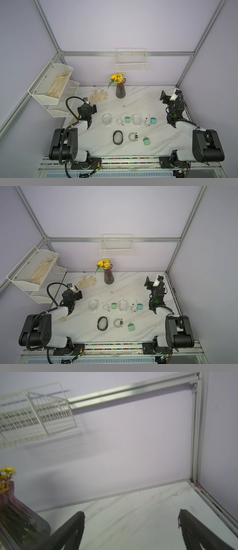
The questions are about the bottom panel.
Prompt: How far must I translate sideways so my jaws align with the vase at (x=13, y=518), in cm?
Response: Left: 34 cm.

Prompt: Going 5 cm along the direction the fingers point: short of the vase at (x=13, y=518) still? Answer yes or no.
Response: Yes.

